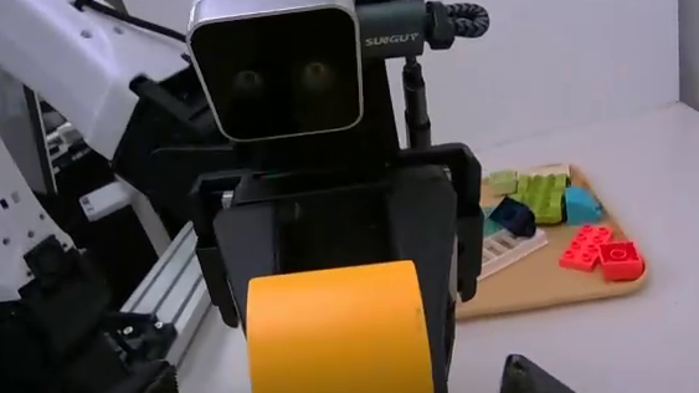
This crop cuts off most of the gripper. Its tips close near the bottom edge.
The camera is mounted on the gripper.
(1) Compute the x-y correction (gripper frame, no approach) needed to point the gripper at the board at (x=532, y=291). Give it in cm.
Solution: Right 19.0 cm; down 20.9 cm
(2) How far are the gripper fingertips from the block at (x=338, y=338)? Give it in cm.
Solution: 1.5 cm
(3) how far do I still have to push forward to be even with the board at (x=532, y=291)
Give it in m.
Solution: 0.320 m
